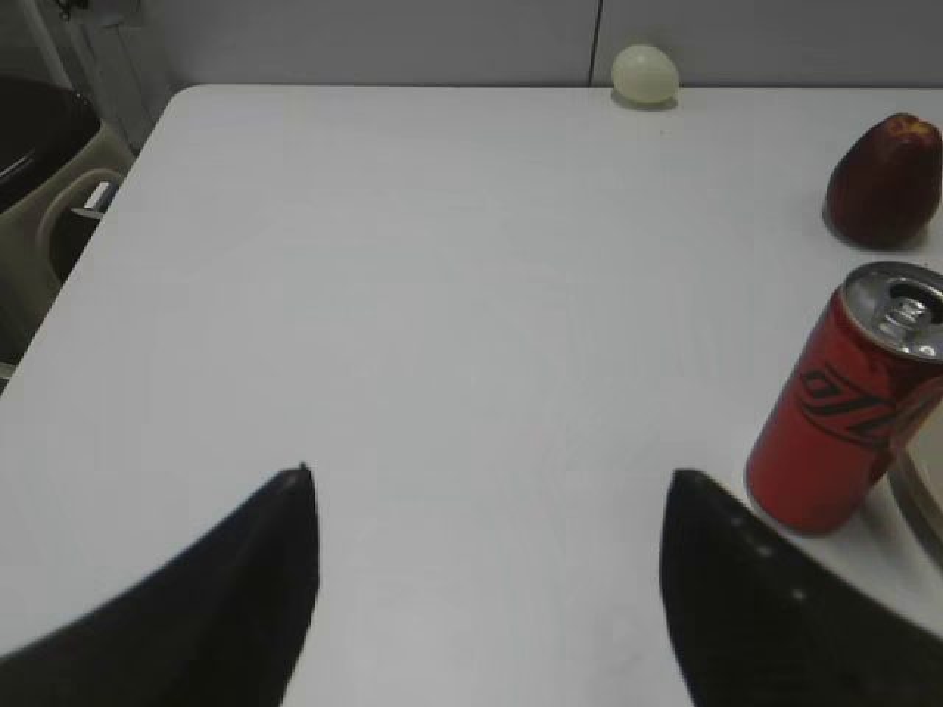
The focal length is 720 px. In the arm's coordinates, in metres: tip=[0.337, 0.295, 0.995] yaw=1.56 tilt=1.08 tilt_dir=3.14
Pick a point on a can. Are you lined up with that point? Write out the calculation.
Can: pixel (849, 401)
Going straight down, the gripper lands: below the picture
Gap right in the picture ≈ 0.146 m
Gap up in the picture ≈ 0.117 m
Picture right, in the arm's axes = (cos(yaw), sin(yaw)) = (cos(1.56), sin(1.56)) = (0.011, 1.000)
Picture up, in the arm's axes = (-sin(yaw), cos(yaw)) = (-1.000, 0.011)
Move = gap right * picture right + gap up * picture up = 0.146 * (0.011, 1.000) + 0.117 * (-1.000, 0.011) = (-0.115, 0.147) m
New position = tip + move = (0.337, 0.295) + (-0.115, 0.147) = (0.222, 0.442) m
Length of the move = sqrt((-0.115)^2 + 0.147^2) = 0.187 m
Lined up (within 0.02 m)? 0.187 >= 0.02, so no
